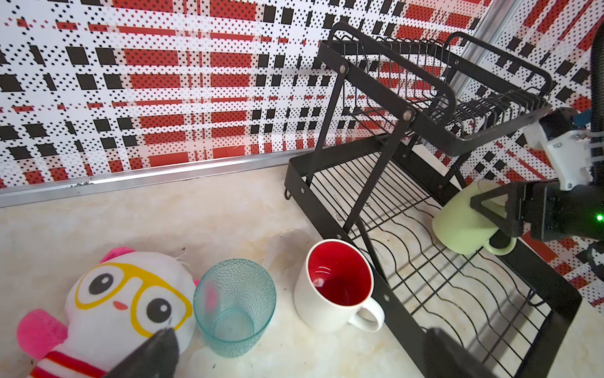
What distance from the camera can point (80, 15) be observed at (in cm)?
30.8

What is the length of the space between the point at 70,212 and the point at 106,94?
16.7cm

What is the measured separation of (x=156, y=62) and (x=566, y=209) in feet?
1.844

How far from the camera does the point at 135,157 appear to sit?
1.519ft

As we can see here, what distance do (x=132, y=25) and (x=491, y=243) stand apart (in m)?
0.606

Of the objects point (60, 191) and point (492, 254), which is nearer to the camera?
point (60, 191)

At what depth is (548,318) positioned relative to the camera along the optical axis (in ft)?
1.345

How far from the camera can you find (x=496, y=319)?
0.401 m

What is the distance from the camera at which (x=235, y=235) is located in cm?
40.2

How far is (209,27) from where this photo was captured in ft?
1.249

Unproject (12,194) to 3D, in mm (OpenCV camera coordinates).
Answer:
(-416, 8, 363)

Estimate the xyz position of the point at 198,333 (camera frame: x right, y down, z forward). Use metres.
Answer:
(-0.123, 0.160, 0.301)

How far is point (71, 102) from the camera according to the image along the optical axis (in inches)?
14.31

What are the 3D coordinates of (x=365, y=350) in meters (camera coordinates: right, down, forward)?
(0.082, 0.196, 0.332)

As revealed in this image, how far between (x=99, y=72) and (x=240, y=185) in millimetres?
251

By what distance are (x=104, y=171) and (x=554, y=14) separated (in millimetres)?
886

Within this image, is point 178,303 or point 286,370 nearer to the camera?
point 178,303

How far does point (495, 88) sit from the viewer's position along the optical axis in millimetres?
412

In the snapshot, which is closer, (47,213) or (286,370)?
(286,370)

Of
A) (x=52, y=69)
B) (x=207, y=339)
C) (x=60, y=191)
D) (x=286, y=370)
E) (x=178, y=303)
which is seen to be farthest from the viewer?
(x=60, y=191)

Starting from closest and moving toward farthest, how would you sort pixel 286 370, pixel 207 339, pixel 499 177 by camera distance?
pixel 207 339 → pixel 286 370 → pixel 499 177

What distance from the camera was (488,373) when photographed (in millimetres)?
69

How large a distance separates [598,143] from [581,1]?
380mm
